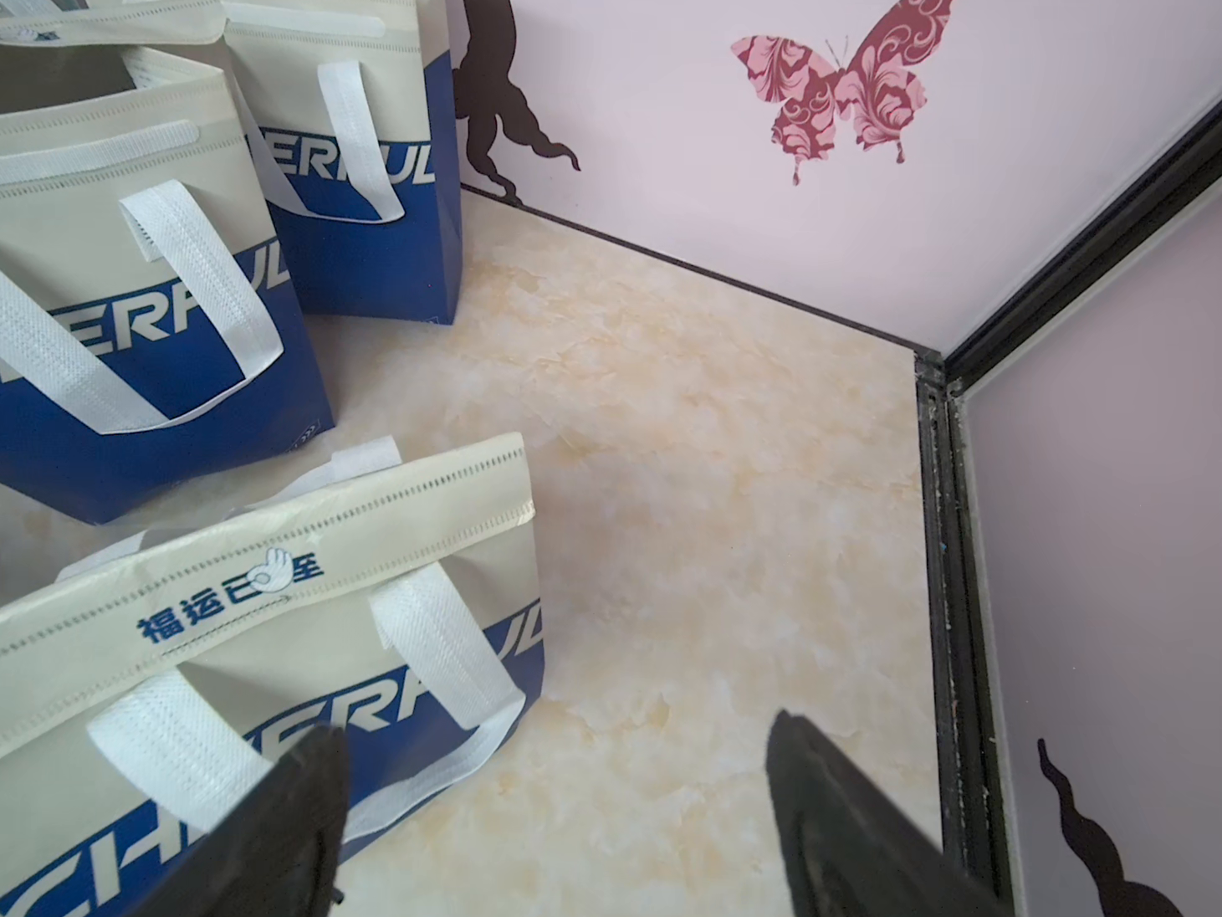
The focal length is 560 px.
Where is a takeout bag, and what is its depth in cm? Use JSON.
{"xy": [33, 266], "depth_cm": 26.1}
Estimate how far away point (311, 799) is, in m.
0.082
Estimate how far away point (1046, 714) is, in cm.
44.6
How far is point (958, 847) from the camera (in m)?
0.402
